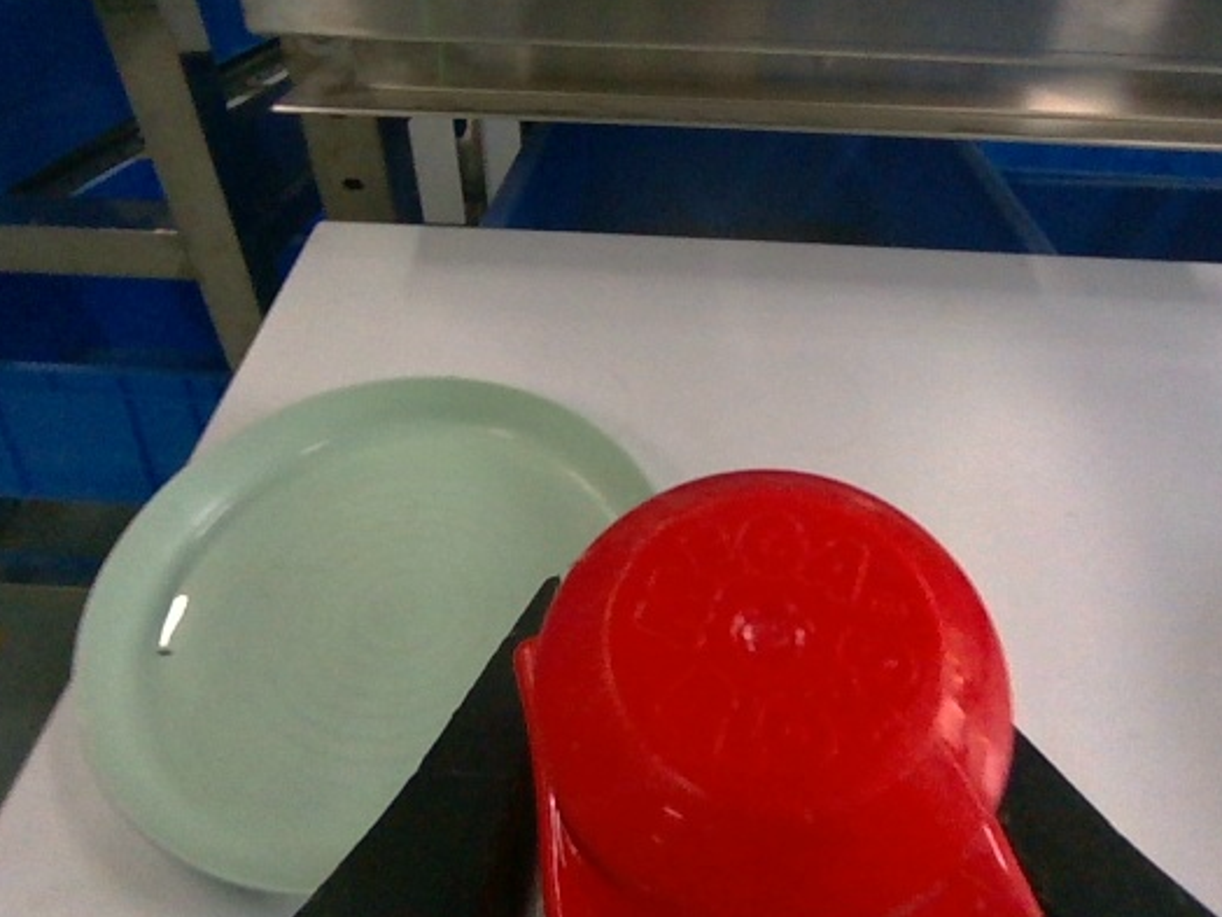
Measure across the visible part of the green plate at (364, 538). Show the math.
Real span ≈ 17.6 cm
Edges: (129, 821), (495, 382)
Span in pixels = √((495 - 129)² + (821 - 382)²) = 572 px
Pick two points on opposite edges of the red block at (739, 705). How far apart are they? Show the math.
Real span ≈ 3.2 cm
Edges: (523, 705), (1010, 705)
Span in pixels = 1010 - 523 = 487 px
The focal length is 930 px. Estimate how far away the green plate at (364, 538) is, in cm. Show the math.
Depth = focal length × real span / span in pixels = 930 × 17.6 / 572 = 28.6 cm
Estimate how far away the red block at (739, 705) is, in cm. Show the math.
Depth = focal length × real span / span in pixels = 930 × 3.2 / 487 = 6.1 cm
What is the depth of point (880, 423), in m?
0.369
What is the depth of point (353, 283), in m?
0.426
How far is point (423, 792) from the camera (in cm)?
6.6
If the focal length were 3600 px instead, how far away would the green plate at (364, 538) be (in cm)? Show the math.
Depth = focal length × real span / span in pixels = 3600 × 17.6 / 572 = 110.8 cm
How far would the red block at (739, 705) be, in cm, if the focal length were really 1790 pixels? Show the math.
Depth = focal length × real span / span in pixels = 1790 × 3.2 / 487 = 11.8 cm
